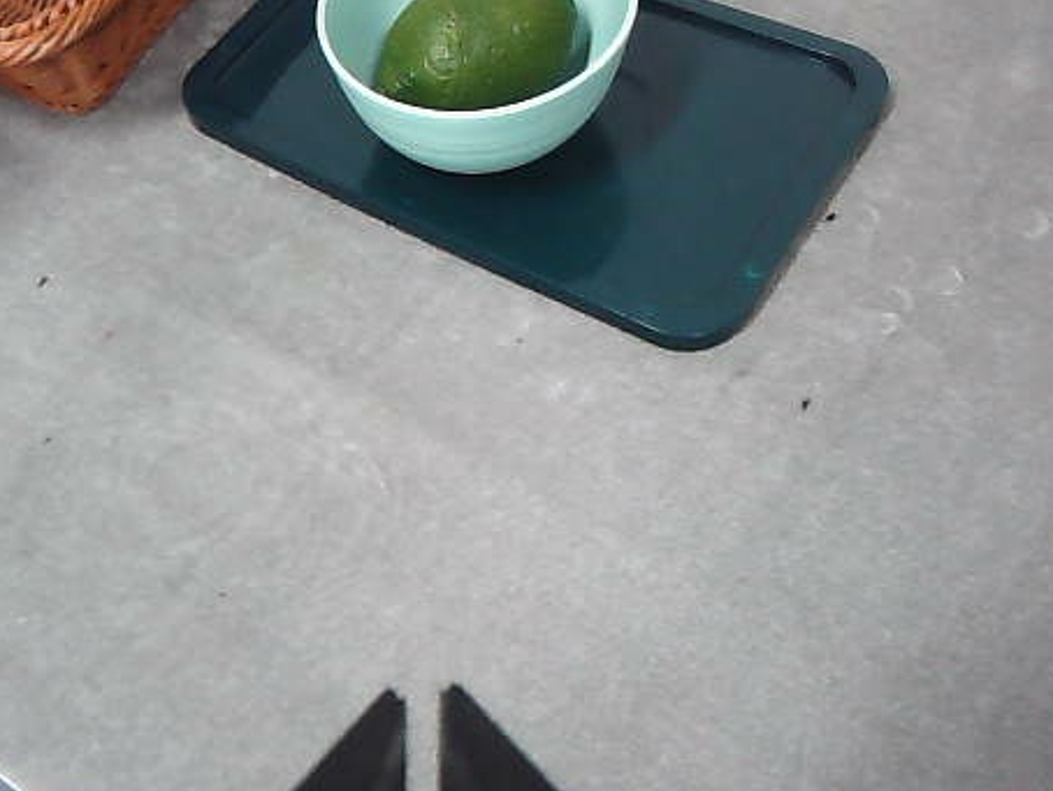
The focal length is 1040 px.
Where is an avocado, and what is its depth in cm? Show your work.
Pixel: (478, 35)
Endpoints: (377, 66), (576, 12)
Span in pixels = √((576 - 377)² + (66 - 12)²) = 206 px
Real span ≈ 7.8 cm
Depth = focal length × real span / span in pixels = 1040 × 7.8 / 206 = 39.4 cm
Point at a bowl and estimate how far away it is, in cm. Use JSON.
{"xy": [455, 133], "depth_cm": 37.7}
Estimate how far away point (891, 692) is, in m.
0.32
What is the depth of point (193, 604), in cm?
35.7
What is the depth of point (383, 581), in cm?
35.4
